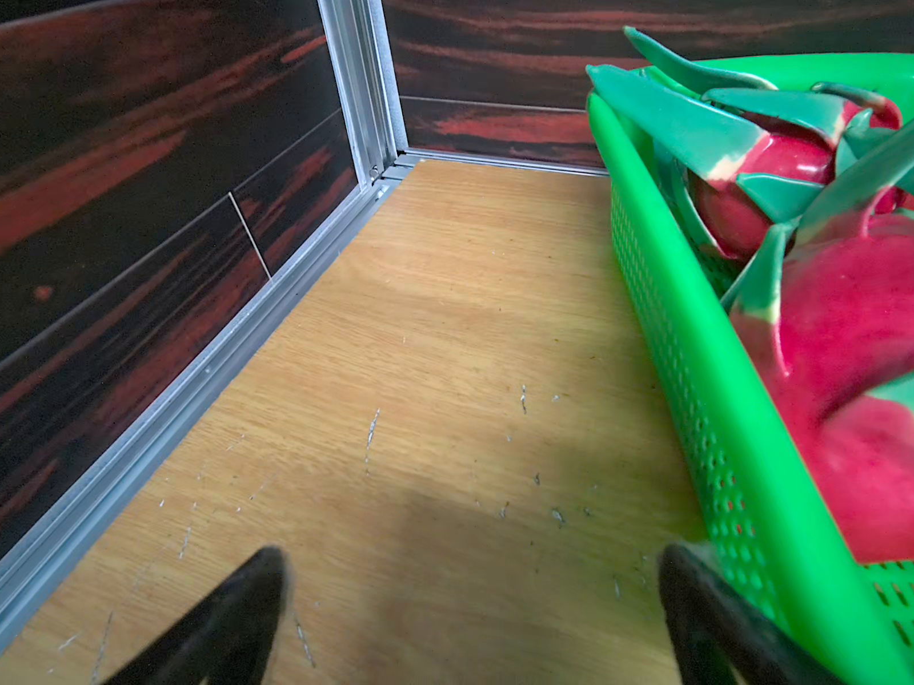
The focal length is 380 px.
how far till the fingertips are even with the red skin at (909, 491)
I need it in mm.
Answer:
13 millimetres
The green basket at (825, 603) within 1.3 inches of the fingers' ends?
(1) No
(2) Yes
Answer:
1
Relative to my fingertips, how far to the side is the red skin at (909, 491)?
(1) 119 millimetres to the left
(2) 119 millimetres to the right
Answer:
2
